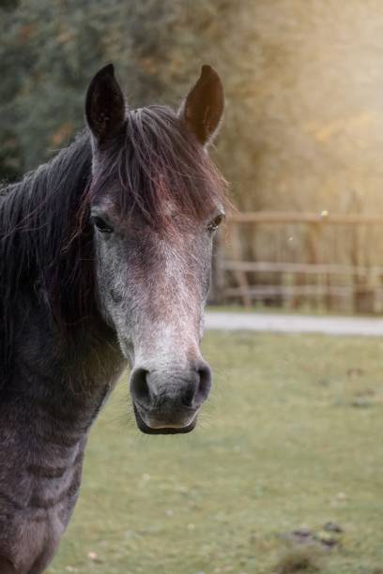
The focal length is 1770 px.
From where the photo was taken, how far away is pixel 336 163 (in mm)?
39281

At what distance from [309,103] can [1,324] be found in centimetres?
3196

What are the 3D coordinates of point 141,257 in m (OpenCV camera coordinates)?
(-0.16, -0.09, 5.51)

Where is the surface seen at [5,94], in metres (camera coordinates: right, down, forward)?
(-4.43, -4.59, 42.03)

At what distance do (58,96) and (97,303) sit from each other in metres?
32.2

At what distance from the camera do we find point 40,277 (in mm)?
6309

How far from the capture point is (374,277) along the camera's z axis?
1375 inches

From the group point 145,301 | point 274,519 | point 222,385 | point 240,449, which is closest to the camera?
point 145,301

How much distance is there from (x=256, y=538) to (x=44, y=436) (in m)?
5.42

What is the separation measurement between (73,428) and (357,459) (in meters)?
9.34

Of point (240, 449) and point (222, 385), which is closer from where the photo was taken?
point (240, 449)

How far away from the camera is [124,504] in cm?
1314

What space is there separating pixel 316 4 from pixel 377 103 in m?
2.45

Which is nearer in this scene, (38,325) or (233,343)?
(38,325)

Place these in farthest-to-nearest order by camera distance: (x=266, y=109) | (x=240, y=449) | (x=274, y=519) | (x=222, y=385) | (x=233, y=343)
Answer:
(x=266, y=109) → (x=233, y=343) → (x=222, y=385) → (x=240, y=449) → (x=274, y=519)

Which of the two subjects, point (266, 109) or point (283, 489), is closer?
point (283, 489)

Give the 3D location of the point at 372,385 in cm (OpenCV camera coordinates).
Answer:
(219, 120, 2144)

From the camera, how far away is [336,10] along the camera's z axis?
36.4 metres

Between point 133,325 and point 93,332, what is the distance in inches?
34.2

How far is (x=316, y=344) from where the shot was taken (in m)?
25.7

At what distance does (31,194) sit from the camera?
21.4 ft

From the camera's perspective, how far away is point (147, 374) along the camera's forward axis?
5.04m

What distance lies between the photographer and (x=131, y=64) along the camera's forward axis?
36312 millimetres
